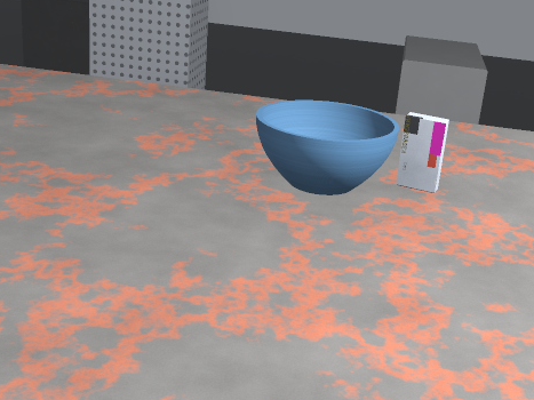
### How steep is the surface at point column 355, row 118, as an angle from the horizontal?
79°

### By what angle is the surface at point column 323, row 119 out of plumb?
17°

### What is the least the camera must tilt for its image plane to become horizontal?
68°

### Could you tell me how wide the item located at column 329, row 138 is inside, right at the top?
10.3 centimeters

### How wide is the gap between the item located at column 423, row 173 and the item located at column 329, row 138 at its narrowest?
0.7 centimeters

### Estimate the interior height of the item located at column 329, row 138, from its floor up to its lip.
4.6 centimeters

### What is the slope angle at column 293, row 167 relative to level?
59°

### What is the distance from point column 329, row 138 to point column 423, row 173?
8.5 centimeters

